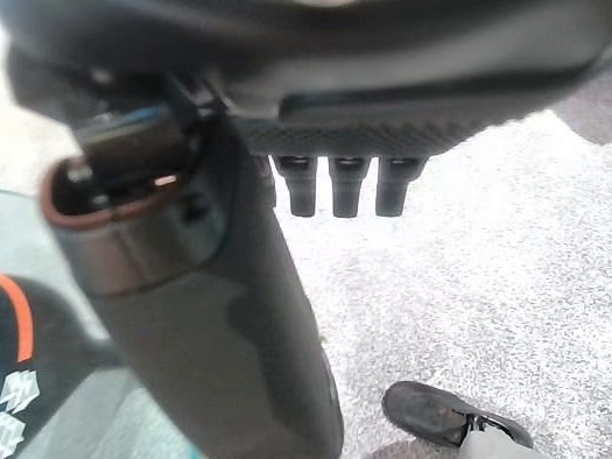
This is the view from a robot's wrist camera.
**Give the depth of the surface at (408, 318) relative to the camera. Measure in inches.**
20.8 inches

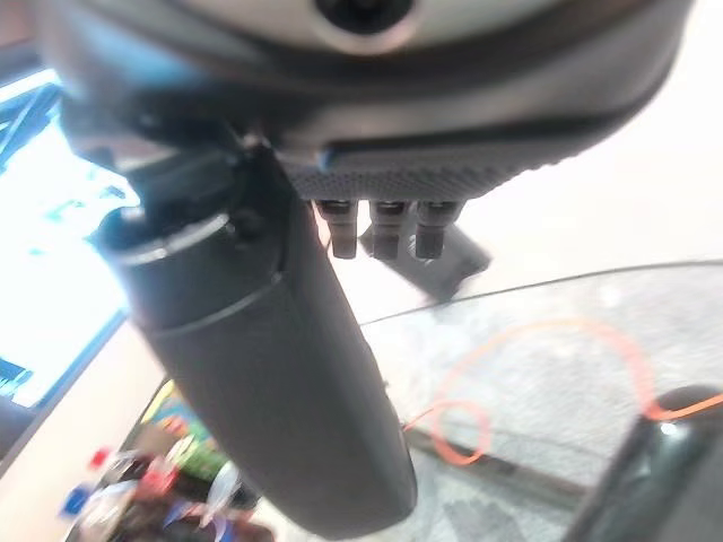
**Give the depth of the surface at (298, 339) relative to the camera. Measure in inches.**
2.5 inches

